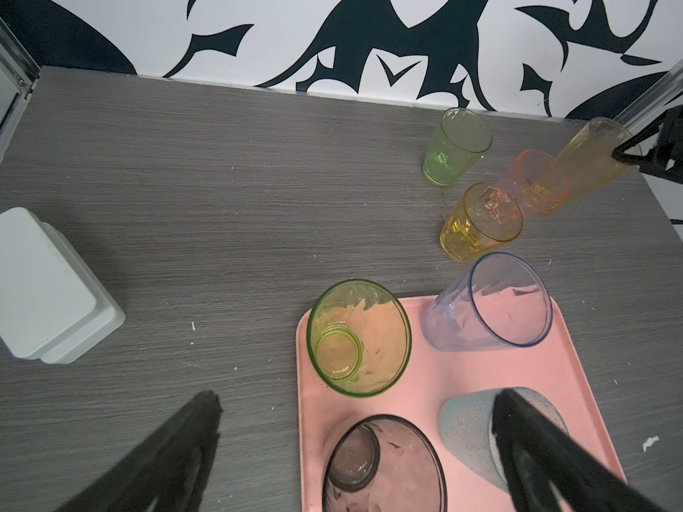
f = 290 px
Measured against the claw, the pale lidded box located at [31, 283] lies left.
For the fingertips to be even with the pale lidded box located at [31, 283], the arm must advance 165 millimetres.
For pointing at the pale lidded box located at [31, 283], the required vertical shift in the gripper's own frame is down.
